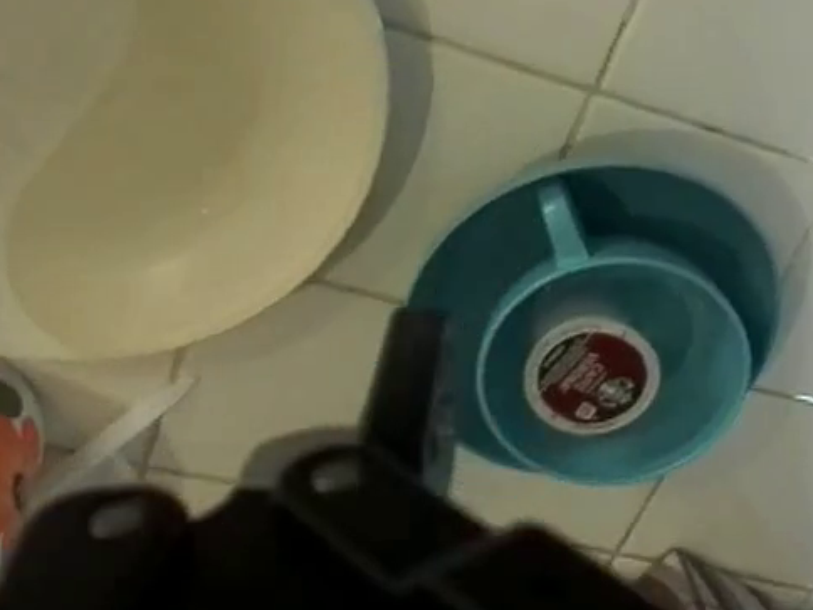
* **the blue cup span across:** 0.099 m
